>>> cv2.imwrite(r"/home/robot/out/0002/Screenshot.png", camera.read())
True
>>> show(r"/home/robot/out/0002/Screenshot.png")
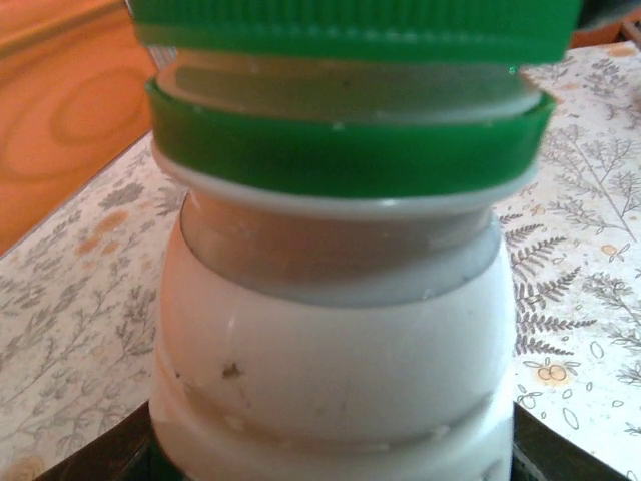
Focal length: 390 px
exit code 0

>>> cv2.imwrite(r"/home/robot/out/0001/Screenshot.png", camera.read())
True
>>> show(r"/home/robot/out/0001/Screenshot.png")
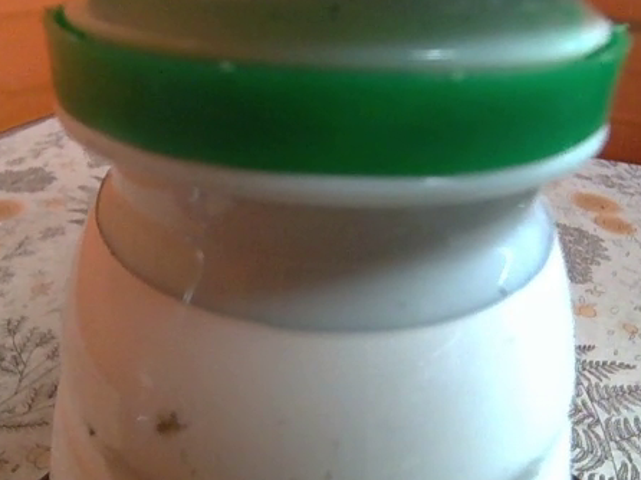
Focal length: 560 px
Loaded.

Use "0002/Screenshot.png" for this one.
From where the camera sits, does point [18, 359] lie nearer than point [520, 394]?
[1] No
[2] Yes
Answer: 1
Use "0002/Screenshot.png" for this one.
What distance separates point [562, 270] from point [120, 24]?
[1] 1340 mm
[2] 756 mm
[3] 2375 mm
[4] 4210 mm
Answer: 2
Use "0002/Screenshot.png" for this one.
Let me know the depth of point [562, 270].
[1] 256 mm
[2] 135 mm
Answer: 1
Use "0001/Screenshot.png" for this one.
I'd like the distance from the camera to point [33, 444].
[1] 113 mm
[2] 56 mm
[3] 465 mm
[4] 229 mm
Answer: 4
